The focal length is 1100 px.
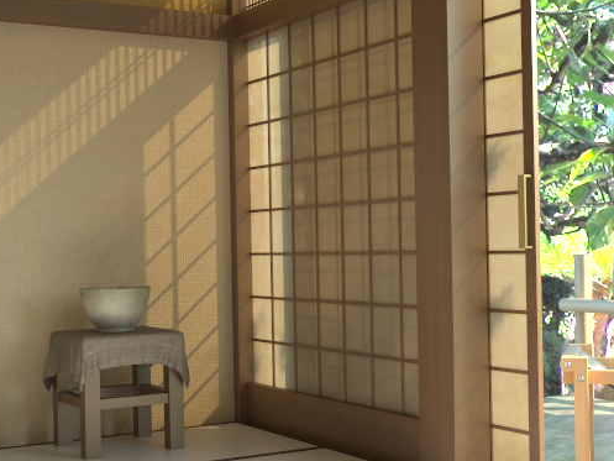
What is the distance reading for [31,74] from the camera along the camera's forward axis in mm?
5885

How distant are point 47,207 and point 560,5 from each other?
20.7ft

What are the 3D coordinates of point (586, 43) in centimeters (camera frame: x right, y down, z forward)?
(266, -178, 1039)

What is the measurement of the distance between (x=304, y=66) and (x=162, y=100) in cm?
91

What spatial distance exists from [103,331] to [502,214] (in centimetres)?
217

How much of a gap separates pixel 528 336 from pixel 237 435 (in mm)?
2010

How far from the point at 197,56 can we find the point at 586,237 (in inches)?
209

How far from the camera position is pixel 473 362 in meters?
4.67

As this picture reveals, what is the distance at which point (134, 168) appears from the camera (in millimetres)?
6161

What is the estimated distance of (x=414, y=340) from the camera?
5.02 meters

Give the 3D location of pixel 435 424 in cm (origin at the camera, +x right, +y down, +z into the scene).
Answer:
(56, 84, 473)

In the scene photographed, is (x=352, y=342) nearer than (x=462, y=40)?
No

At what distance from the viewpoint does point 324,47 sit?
18.7ft

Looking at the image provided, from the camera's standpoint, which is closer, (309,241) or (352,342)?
(352,342)

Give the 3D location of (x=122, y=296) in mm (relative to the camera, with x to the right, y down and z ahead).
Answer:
(-919, 328, 5504)

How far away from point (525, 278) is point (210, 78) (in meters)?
2.63

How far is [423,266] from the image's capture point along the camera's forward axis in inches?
189

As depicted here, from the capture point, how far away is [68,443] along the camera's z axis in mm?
5721

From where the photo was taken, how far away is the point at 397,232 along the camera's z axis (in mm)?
5131

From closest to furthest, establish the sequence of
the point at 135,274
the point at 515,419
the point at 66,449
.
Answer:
the point at 515,419 < the point at 66,449 < the point at 135,274

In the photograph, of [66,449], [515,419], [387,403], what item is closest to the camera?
[515,419]

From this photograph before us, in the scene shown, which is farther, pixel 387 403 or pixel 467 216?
pixel 387 403

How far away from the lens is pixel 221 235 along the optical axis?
6422 mm
